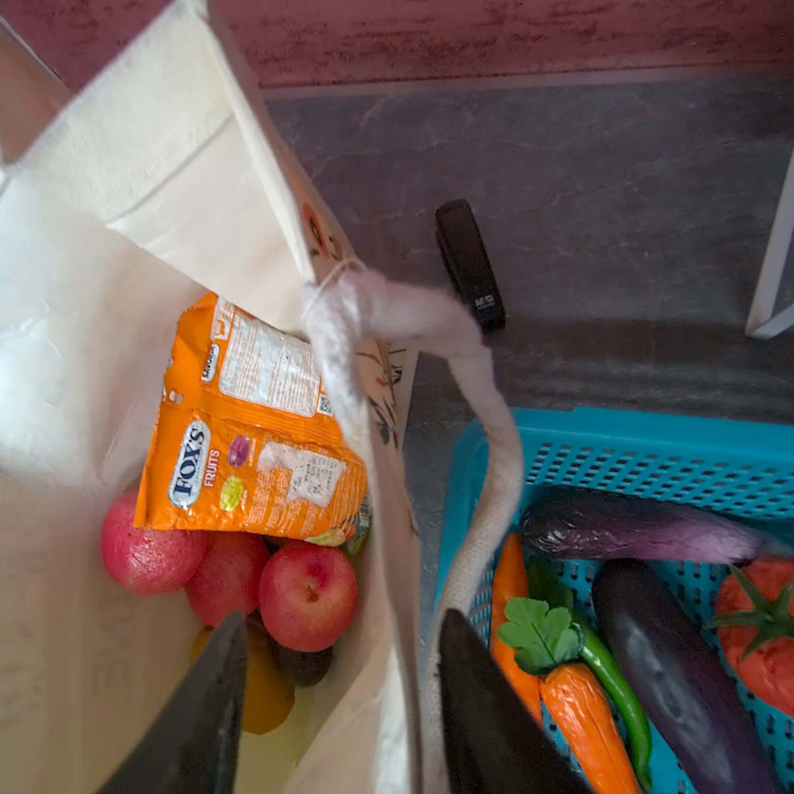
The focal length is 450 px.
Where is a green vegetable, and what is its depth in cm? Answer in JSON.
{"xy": [632, 712], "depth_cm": 27.2}
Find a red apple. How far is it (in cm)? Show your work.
Location: (310, 580)
Edge pixels: (259, 589), (355, 606)
Span in the image = √((355 − 259)² + (606 − 589)²) = 97 px
Physical span ≈ 5.7 cm
Depth = focal length × physical span ÷ span in the image = 450 × 5.7 ÷ 97 = 26.4 cm
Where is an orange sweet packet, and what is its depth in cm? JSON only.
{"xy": [253, 464], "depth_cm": 24.2}
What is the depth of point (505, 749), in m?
0.06
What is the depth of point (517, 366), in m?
0.36
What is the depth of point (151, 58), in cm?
10.7
